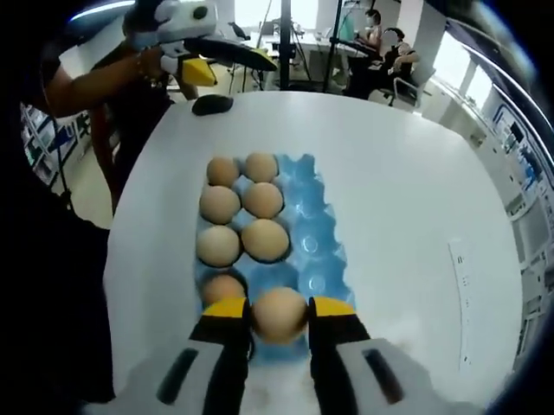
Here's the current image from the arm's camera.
[INFO] the tan egg at (x=264, y=237)_width: 1.6 inches
